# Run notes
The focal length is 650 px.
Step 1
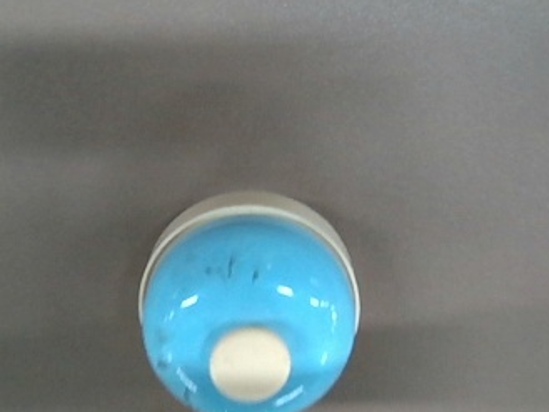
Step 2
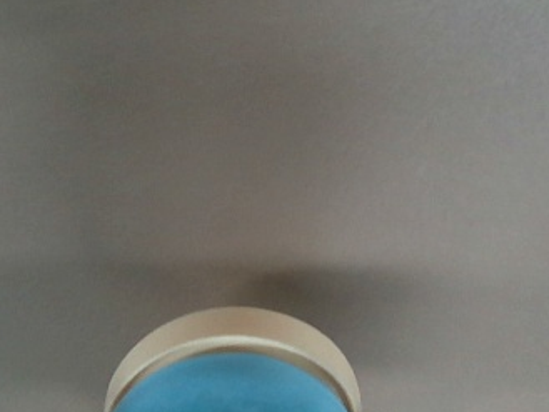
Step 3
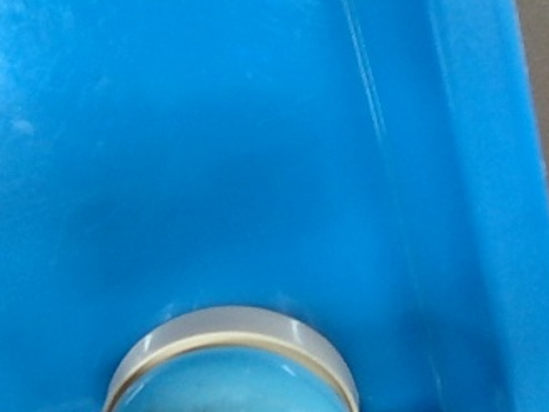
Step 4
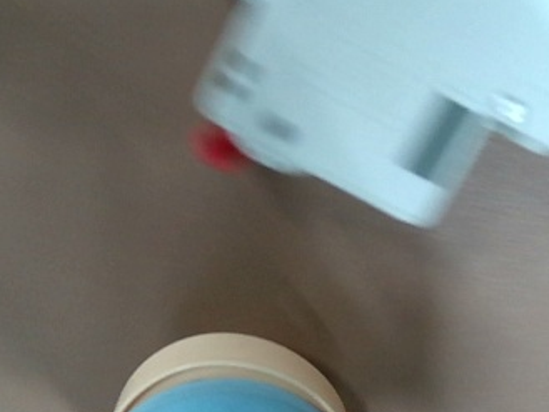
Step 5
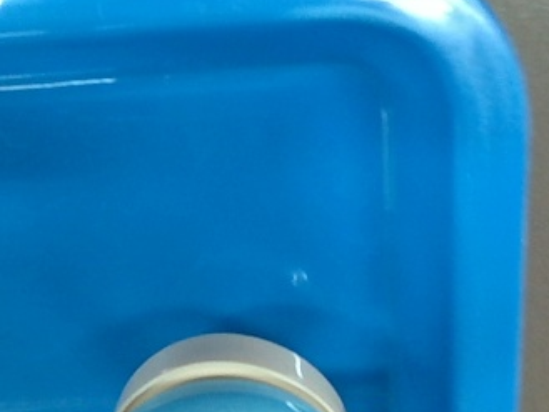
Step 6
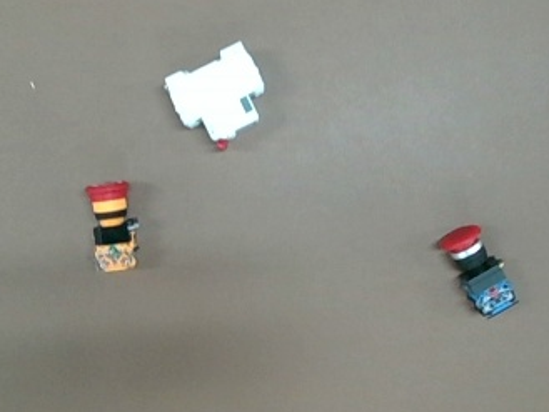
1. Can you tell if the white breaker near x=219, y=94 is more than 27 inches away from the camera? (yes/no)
No
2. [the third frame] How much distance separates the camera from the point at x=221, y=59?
Its depth is about 5.4 inches.
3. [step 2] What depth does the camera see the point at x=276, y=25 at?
Around 5.7 inches.
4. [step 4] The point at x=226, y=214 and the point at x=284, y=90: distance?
That's roughly 1.9 inches.
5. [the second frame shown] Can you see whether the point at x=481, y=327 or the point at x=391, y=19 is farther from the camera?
The point at x=481, y=327 is farther.
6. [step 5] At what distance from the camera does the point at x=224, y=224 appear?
The camera is 6.4 inches from the point at x=224, y=224.
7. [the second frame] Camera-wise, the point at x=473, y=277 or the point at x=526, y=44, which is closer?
Should be the point at x=526, y=44.
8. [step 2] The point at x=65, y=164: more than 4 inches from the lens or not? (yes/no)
Yes
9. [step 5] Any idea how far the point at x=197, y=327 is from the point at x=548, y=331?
Close to 3.7 inches.
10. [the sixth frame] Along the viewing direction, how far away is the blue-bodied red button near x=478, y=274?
About 22.5 inches.
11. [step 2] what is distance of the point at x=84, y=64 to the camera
The depth is 5.8 inches.
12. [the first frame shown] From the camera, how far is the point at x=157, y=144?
7.2 inches, roughly.
